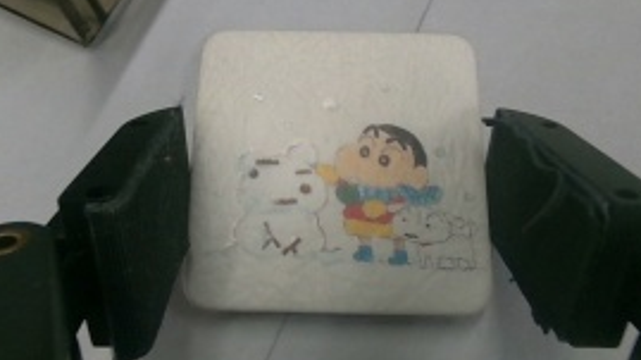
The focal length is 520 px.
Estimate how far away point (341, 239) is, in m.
0.088
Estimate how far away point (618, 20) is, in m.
0.117
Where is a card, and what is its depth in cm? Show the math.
Pixel: (339, 213)
Edge pixels: (193, 170), (481, 175)
Size in the image = √((481 − 193)² + (175 − 170)²) = 288 px
Physical size ≈ 5.1 cm
Distance = focal length × physical size ÷ size in the image = 520 × 5.1 ÷ 288 = 9.2 cm
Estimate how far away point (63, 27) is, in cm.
11.4
